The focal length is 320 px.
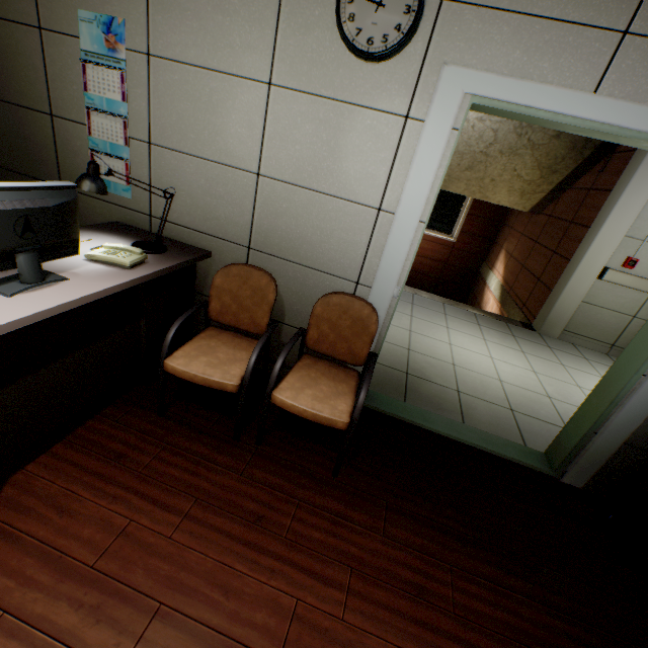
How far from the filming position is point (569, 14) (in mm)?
1445

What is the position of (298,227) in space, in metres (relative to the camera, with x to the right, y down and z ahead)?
(-0.17, -0.64, 2.16)

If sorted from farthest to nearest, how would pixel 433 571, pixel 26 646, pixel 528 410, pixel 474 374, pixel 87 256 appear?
pixel 474 374, pixel 528 410, pixel 87 256, pixel 433 571, pixel 26 646

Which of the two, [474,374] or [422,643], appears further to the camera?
[474,374]

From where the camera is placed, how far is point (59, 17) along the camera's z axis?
80.3 inches

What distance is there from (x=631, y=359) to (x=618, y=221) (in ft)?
10.9

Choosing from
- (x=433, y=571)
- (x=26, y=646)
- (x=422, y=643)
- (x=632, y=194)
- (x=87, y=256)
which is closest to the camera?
(x=26, y=646)

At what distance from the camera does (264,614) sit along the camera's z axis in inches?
51.9

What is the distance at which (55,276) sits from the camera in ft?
4.95

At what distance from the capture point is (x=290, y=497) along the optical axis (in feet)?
5.84

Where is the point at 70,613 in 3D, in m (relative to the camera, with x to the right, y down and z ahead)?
(-0.94, 1.07, 1.20)

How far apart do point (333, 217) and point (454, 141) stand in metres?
0.78

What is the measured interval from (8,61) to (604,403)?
4.65 m

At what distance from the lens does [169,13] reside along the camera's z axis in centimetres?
187

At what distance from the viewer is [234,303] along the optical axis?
2180mm

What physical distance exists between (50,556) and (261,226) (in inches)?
77.9

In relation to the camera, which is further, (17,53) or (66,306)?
(17,53)

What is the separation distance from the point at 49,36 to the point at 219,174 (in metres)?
1.39

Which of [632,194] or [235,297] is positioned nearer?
[235,297]

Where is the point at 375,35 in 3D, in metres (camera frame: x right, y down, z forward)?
(0.26, -1.44, 1.62)

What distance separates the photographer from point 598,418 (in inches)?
83.7

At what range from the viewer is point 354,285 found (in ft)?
7.26

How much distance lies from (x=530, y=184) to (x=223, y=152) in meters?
6.05
